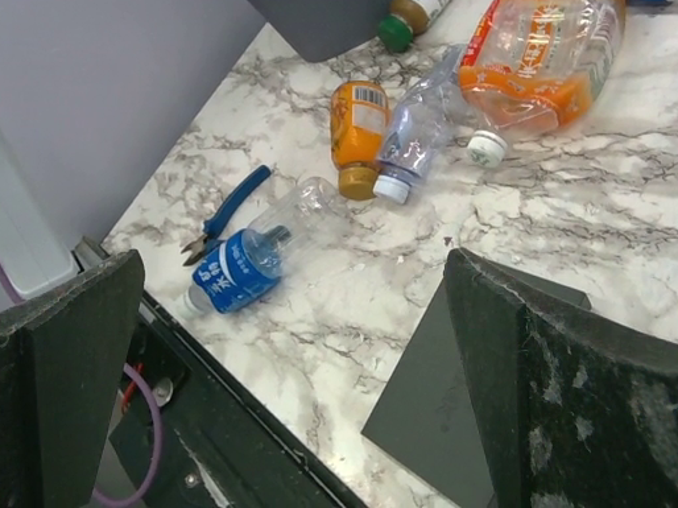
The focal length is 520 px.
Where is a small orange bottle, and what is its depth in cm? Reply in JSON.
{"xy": [358, 102], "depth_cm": 52.1}
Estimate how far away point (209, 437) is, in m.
0.479
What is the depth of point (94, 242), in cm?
80.7
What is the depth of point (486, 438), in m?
0.115
